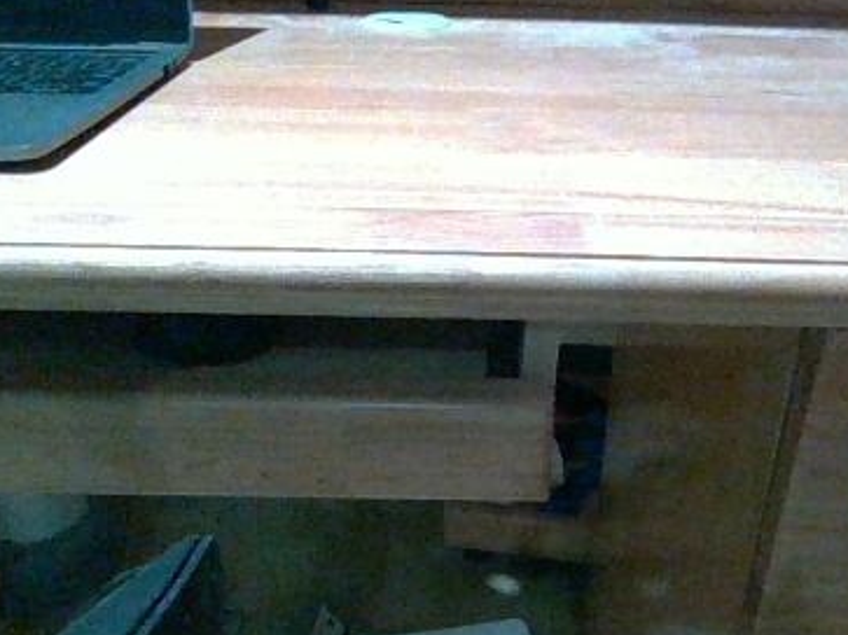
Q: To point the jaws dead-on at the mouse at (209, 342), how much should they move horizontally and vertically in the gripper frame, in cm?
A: left by 11.4 centimeters; down by 9.4 centimeters
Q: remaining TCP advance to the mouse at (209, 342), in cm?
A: approx. 21.7 centimeters
